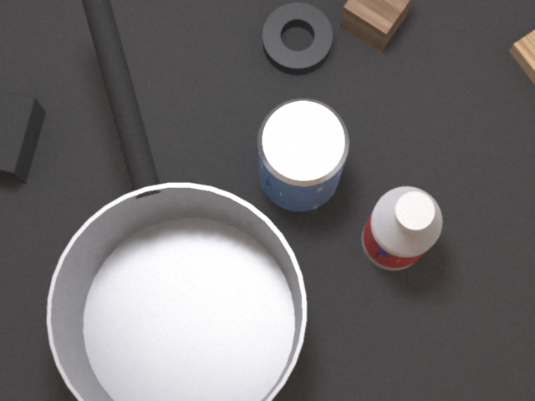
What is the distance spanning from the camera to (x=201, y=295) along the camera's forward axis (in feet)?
2.68

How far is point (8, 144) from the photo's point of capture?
0.81 metres

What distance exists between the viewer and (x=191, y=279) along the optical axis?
0.82m

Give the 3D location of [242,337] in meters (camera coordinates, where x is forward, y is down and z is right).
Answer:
(0.808, 0.122, -0.023)

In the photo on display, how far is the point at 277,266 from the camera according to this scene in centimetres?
82.2

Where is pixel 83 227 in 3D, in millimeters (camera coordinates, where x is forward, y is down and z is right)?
(717, 21, -145)

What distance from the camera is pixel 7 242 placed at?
0.83 m

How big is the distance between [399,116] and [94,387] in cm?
36.8

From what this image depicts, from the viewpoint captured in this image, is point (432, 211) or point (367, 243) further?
point (367, 243)

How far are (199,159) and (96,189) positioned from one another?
0.10m

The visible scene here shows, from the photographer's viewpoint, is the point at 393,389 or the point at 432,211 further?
the point at 393,389

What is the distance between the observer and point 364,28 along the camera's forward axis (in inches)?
33.18

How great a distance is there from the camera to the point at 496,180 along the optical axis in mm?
843

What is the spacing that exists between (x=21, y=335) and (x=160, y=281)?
0.432 ft

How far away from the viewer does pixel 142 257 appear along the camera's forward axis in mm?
824

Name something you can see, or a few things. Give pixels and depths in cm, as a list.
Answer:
- pot (170, 280): 81.9 cm

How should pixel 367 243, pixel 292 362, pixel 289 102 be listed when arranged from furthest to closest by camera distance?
pixel 367 243, pixel 289 102, pixel 292 362

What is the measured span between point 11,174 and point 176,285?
176mm
